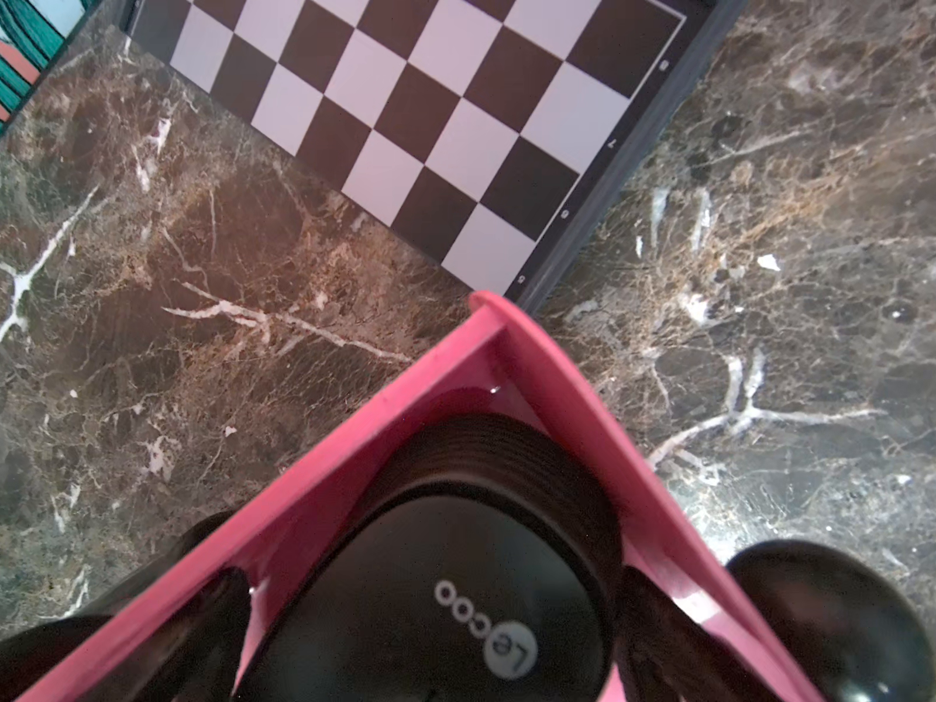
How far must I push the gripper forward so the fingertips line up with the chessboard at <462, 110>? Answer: ~4.7in
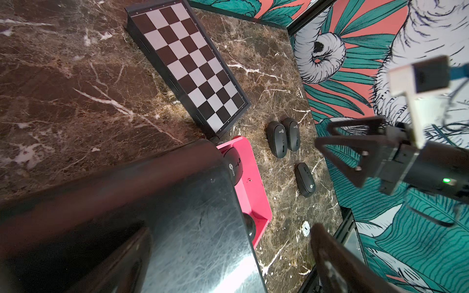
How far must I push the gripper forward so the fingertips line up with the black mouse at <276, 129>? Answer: ~13.4in
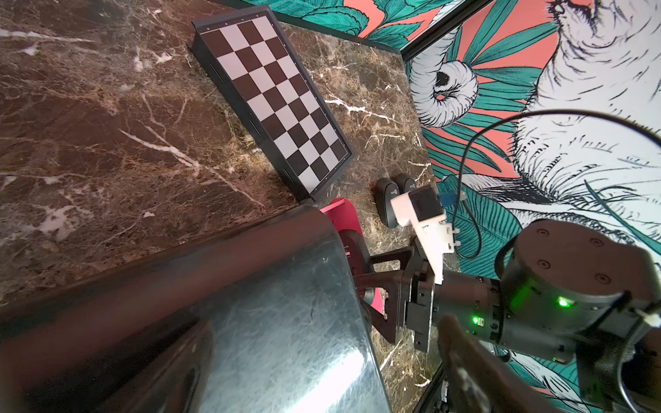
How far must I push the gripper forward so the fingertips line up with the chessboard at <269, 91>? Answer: ~11.1in
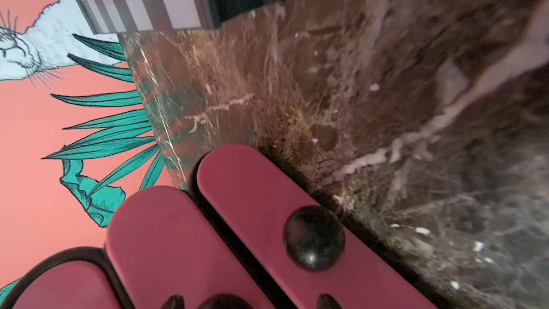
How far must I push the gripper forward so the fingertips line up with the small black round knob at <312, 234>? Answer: ~1.1in
